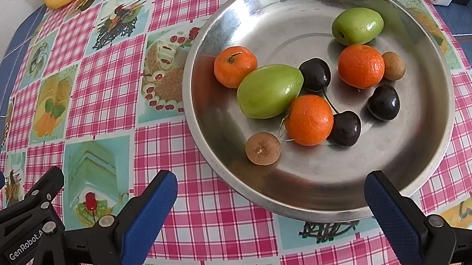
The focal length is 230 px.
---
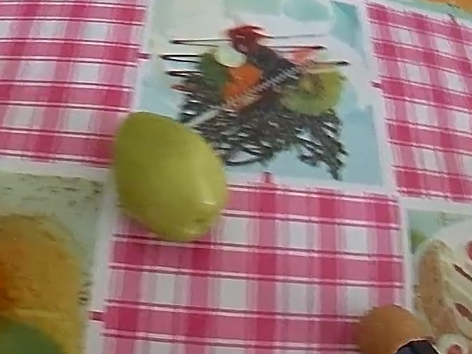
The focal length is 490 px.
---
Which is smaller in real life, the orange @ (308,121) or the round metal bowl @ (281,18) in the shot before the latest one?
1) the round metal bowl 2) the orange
2
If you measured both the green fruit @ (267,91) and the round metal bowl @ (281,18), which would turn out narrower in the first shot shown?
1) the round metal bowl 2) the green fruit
2
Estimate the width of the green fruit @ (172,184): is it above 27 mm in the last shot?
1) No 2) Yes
2
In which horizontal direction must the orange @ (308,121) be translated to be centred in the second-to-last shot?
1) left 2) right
1
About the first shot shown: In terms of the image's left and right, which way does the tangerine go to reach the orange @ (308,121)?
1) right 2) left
1
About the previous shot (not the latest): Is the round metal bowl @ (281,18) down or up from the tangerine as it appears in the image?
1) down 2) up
2
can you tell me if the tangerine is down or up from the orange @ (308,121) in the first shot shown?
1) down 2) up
2
